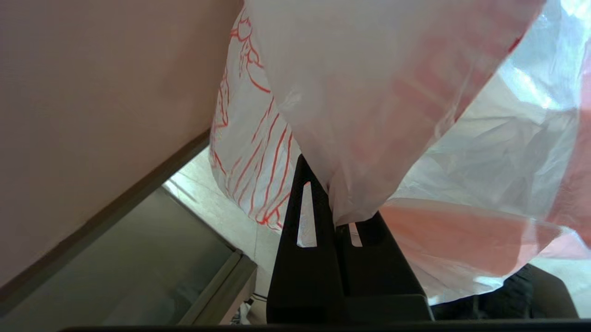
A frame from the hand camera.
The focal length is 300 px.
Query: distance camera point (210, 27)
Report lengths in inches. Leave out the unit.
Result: 11.6
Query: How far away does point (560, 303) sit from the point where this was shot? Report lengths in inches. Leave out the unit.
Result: 18.9
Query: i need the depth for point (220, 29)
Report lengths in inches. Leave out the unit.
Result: 12.3
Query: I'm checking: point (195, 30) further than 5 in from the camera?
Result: Yes
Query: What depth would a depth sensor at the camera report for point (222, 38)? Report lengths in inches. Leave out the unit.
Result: 12.8
